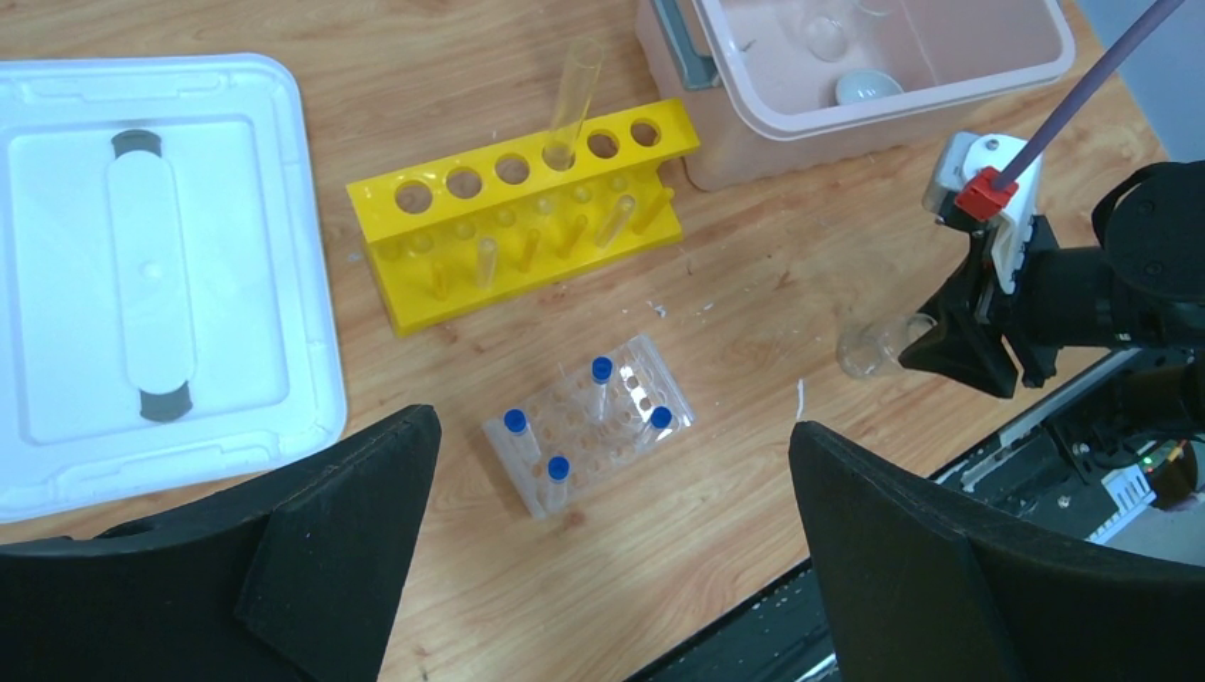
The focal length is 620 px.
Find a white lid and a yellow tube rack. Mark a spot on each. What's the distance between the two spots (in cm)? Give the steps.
White lid: pixel (165, 294), depth ~ 40.5 cm
Yellow tube rack: pixel (490, 183), depth ~ 38.0 cm
Gap in the image plane ~ 23.2 cm
Depth gap = 40.5 - 38.0 = 2.5 cm
Distance = sqrt(gap in the image plane**2 + depth gap**2) = sqrt(23.2**2 + 2.5**2) = 23.3 cm
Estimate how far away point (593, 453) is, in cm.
44.8
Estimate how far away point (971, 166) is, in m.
0.310
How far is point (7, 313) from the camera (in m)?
0.378
